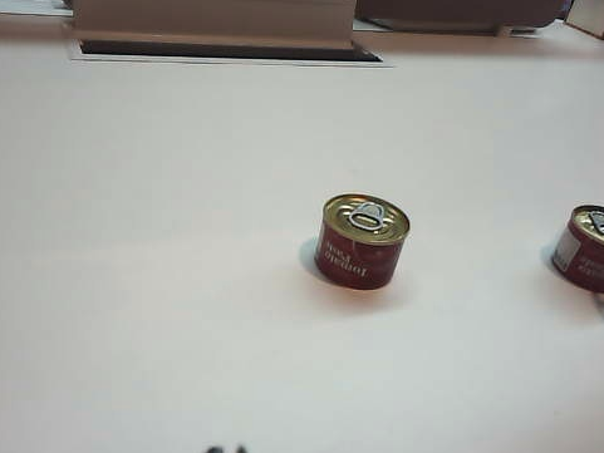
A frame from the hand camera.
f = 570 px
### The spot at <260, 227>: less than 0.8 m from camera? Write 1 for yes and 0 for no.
1

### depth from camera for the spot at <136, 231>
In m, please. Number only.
0.364

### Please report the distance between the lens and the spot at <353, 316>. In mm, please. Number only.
329

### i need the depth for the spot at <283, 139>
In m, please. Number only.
0.515

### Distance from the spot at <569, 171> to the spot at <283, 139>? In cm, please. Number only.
27.4

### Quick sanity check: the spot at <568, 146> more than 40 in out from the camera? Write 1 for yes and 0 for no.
0

